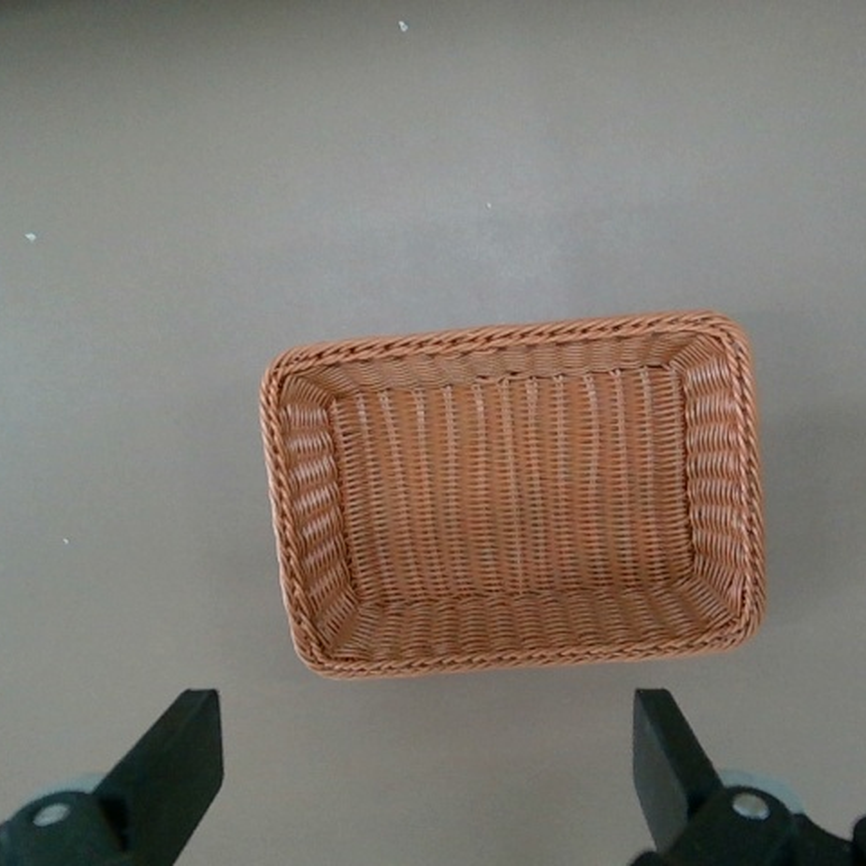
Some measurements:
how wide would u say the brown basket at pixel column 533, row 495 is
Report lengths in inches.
Approximately 9.3 in.
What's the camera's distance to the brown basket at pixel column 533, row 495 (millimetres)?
547 mm.
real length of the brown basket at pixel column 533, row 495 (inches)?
It's about 13.1 in long.
